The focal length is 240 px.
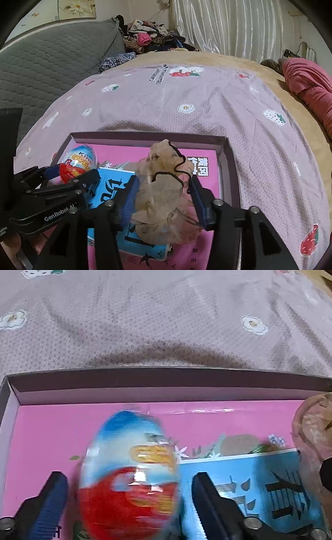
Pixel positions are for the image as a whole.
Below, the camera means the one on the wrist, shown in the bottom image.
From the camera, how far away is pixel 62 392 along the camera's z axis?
15.5 cm

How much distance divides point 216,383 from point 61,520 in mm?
142

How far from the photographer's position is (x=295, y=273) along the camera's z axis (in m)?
0.515

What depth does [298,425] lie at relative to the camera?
0.453ft

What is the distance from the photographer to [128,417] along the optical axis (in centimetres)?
11.3

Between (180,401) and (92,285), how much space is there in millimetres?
198

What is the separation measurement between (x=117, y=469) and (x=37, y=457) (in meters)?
0.077

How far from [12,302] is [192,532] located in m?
0.301

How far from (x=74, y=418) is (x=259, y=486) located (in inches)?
5.38

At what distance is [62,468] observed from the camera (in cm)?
13.4

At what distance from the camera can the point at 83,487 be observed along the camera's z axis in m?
0.088

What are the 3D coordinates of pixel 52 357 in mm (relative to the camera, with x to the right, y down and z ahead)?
(-94, -41, 182)

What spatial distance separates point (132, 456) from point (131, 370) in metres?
0.077

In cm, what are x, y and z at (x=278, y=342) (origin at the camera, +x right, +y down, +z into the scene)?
(13.1, -7.2, 24.6)

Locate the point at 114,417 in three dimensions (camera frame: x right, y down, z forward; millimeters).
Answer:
(-25, 6, 113)

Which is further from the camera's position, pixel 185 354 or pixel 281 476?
pixel 185 354

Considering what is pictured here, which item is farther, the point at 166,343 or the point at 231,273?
the point at 231,273

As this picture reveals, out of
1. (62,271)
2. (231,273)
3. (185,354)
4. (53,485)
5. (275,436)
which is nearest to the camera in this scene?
(53,485)

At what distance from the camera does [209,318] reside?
24.7cm

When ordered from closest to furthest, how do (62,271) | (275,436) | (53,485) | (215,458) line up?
(53,485) → (215,458) → (275,436) → (62,271)

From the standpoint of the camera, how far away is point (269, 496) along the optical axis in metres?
0.145

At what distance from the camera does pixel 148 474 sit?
0.093m
